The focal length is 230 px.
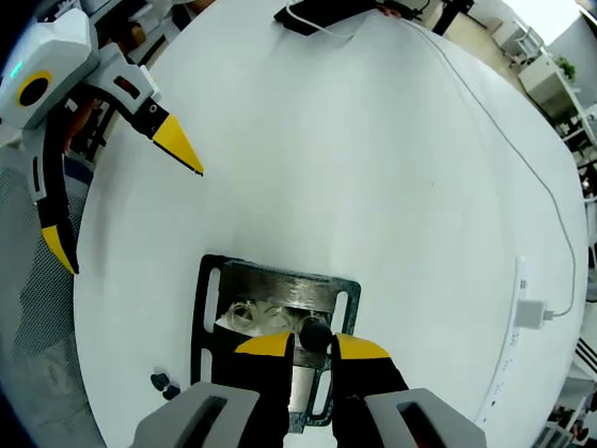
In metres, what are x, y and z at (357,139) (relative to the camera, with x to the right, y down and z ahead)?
(0.059, -0.086, 0.213)

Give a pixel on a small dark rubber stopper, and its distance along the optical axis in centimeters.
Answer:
[316,336], 11.5 centimeters

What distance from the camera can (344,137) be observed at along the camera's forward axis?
21.2 centimetres

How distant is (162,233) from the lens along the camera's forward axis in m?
0.183

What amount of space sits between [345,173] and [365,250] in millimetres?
74

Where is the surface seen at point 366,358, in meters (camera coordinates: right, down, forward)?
(0.026, 0.052, 0.074)

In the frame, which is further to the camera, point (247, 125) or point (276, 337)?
point (247, 125)

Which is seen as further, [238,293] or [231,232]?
[231,232]

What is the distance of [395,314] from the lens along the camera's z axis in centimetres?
18.6

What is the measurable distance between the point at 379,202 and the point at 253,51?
0.809 ft

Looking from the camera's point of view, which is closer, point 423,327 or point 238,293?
point 238,293

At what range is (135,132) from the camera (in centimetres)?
19.8

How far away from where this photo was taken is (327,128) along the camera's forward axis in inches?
8.36

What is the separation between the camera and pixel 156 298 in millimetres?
172

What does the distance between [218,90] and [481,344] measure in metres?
0.443

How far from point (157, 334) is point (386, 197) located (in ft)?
0.842

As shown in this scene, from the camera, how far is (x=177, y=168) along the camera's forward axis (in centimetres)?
19.5

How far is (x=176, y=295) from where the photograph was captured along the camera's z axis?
174 mm
